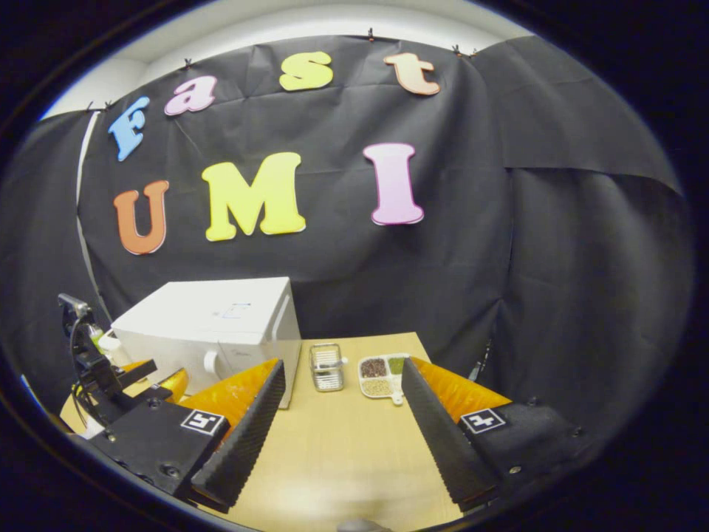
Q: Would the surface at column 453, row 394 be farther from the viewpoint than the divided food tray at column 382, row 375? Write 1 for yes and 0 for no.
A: 0
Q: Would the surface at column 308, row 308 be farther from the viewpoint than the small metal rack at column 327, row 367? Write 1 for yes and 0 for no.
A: 1
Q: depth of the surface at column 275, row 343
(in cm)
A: 42.1cm
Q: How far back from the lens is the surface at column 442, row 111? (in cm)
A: 60.9cm
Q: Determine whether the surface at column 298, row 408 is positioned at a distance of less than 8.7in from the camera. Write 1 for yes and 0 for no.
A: 0
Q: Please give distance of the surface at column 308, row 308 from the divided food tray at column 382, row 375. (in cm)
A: 38.1cm
